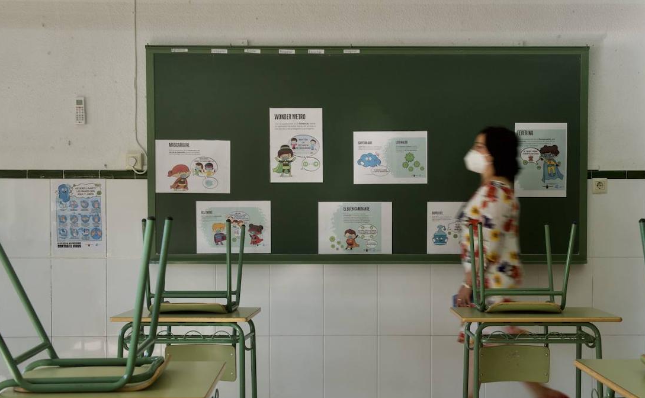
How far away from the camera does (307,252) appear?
3031 mm

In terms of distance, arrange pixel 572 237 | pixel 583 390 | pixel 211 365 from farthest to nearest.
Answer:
1. pixel 583 390
2. pixel 572 237
3. pixel 211 365

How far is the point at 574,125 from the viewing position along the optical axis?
2986mm

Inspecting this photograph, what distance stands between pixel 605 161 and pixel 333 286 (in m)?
1.66

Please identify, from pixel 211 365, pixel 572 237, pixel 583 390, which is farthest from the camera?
pixel 583 390

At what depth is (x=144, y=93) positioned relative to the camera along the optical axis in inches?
122

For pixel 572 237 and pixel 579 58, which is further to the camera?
pixel 579 58

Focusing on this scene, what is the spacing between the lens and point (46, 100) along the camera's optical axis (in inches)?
122

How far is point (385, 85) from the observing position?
3025 mm

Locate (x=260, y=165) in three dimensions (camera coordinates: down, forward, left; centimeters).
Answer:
(-18, 305, 34)

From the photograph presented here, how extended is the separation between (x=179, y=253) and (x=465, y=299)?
1539 millimetres

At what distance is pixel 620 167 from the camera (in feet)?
9.87

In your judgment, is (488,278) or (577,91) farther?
(577,91)

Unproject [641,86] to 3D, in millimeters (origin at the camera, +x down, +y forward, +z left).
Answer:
(-622, 3017, -1765)

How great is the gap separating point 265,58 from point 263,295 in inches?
51.6

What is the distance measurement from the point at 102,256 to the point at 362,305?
146cm

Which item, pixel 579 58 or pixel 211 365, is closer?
pixel 211 365

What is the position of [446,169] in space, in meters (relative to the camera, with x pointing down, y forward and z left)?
(-0.16, 3.01, -0.68)

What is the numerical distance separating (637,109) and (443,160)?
1119mm

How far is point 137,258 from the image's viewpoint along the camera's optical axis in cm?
310

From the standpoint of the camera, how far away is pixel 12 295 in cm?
311

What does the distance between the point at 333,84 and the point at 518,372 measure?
174 centimetres

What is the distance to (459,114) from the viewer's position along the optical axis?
301cm
